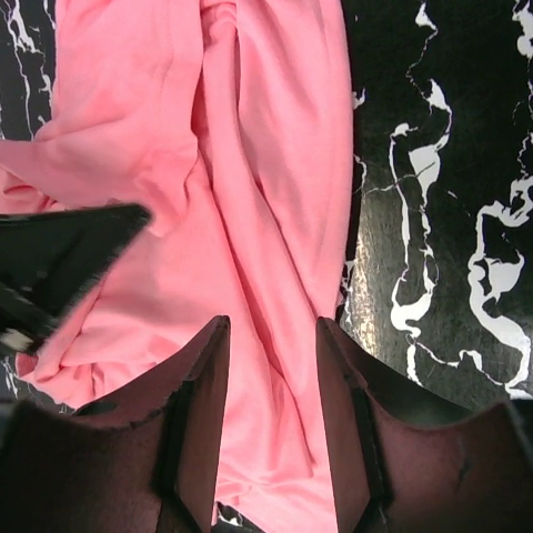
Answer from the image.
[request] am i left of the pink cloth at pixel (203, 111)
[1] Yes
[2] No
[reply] [2] No
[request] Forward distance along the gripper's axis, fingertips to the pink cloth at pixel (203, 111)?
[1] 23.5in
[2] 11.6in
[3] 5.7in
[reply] [3] 5.7in
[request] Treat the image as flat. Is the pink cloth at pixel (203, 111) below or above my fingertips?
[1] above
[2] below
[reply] [1] above
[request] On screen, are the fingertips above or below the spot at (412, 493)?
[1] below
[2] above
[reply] [2] above
